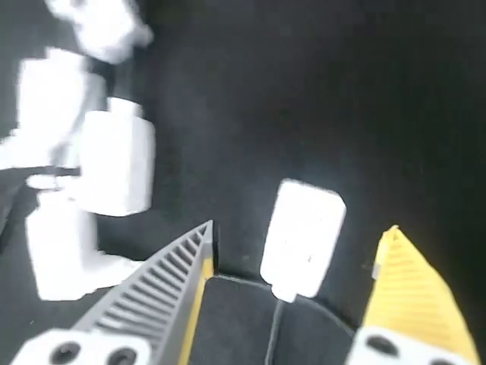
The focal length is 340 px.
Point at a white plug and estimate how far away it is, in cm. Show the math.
Location: (304, 220)
Edge pixels: (283, 300), (316, 187)
Size in pixels = √((316 - 283)² + (300 - 187)²) = 118 px
Real size ≈ 6.3 cm
Depth = focal length · real size / size in pixels = 340 · 6.3 / 118 = 18.2 cm
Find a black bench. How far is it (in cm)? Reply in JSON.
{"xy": [342, 91], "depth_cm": 17.0}
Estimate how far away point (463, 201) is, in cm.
16.8
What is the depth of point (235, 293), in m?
0.188
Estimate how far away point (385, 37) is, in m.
0.164
